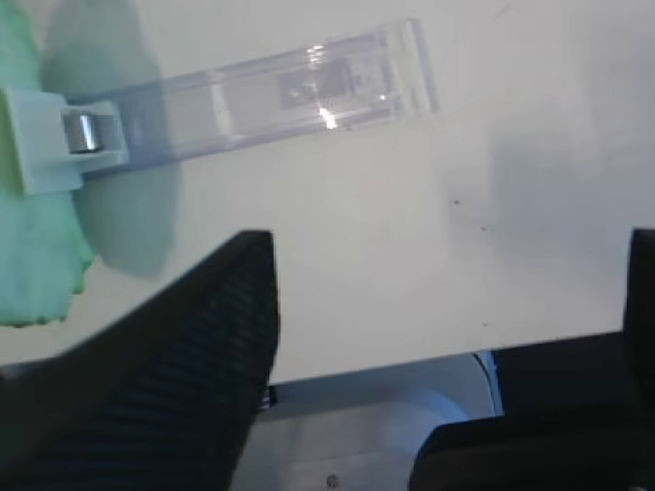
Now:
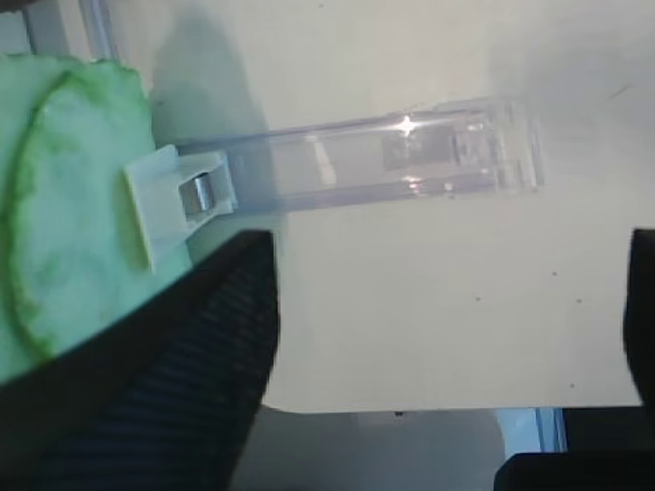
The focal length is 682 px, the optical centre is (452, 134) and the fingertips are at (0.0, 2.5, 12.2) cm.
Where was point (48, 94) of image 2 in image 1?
out of view
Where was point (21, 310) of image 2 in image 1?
out of view
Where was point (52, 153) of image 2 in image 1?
out of view
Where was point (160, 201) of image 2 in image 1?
[40, 129]
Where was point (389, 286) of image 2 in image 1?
[287, 233]
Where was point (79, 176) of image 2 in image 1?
out of view
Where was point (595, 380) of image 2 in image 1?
[511, 317]
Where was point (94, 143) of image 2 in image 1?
out of view
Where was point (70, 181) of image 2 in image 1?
out of view
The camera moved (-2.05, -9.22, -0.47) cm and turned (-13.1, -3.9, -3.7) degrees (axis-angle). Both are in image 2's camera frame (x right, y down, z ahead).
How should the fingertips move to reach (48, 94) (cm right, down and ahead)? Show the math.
Same point in image 1: out of view, so can't triangulate
Estimated depth ≈ 21.7 cm
Right of the camera ≈ -12.7 cm
Down from the camera ≈ -1.2 cm
Offset = (right, down, depth) − fingertips = (-12.7, -1.2, 21.7) − (0.0, 2.5, 12.2) = (-12.7, -3.7, 9.5) cm
Between the fingers? no
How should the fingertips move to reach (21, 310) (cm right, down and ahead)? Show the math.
Same point in image 1: out of view, so can't triangulate
Estimated depth ≈ 19.0 cm
Right of the camera = (x − centre x) × depth / focal length = (21 − 452) × 19.0 / 682 = -12.0 cm
Down from the camera = (y − centre y) × depth / focal length = (310 − 134) × 19.0 / 682 = 4.9 cm
Offset = (right, down, depth) − fingertips = (-12.0, 4.9, 19.0) − (0.0, 2.5, 12.2) = (-12.0, 2.4, 6.8) cm
Between the fingers? no
